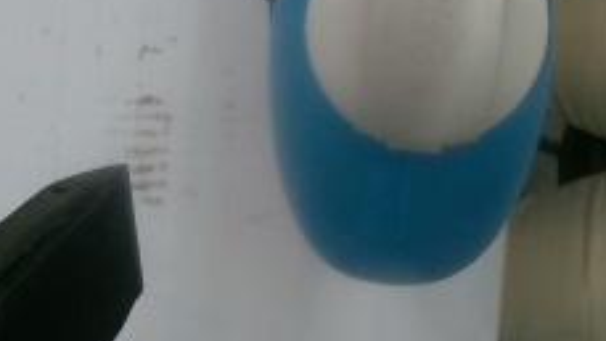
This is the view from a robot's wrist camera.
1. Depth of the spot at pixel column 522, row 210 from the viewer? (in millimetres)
524 millimetres
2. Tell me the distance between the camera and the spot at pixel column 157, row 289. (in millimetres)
384 millimetres
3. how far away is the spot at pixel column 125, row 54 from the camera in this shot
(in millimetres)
383 millimetres
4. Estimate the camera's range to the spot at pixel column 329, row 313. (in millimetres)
371 millimetres
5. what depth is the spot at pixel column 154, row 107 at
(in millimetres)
381 millimetres
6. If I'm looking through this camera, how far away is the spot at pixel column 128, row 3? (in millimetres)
383 millimetres
